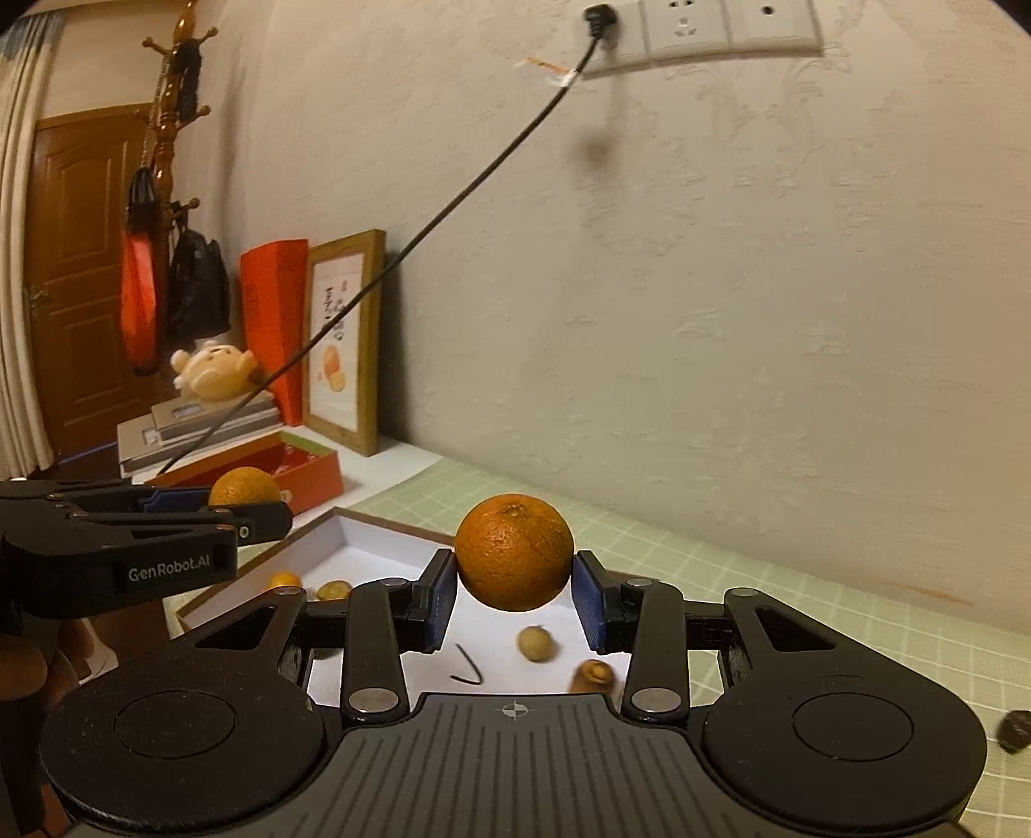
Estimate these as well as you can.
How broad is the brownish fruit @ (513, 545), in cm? Looks like 3.3 centimetres.
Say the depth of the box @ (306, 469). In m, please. The depth is 0.549 metres.
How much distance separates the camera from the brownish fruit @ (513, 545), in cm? About 13.1 centimetres from the camera.
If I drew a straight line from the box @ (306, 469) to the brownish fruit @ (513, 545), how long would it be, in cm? About 49.0 centimetres.
